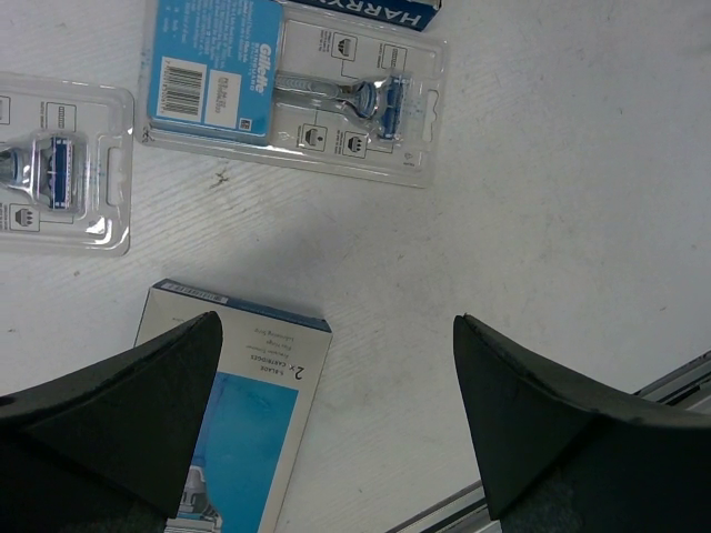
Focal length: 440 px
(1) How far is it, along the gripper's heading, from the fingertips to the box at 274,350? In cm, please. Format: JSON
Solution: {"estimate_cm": 4.9}
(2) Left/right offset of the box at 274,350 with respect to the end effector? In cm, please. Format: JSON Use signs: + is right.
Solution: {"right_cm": -4.3}
